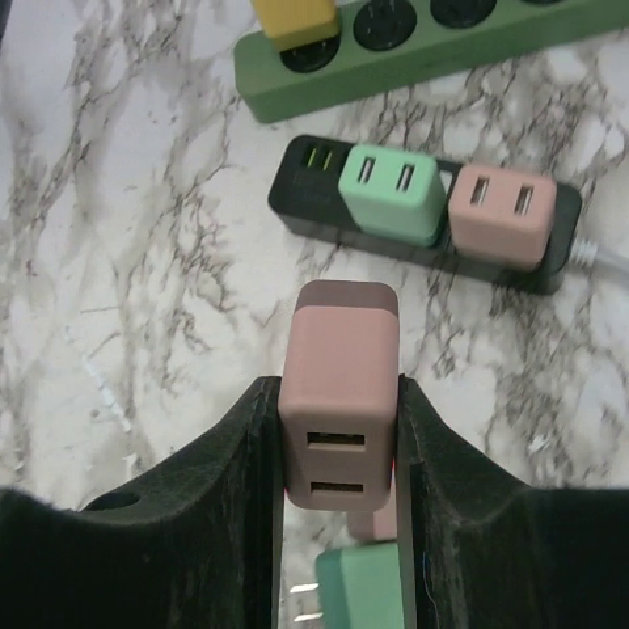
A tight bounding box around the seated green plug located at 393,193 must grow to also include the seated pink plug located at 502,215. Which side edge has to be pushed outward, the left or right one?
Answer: right
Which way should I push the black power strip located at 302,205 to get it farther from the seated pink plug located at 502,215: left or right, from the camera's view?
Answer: left
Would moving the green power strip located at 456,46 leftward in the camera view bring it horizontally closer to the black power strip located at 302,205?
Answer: yes
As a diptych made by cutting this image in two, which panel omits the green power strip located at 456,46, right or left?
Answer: left
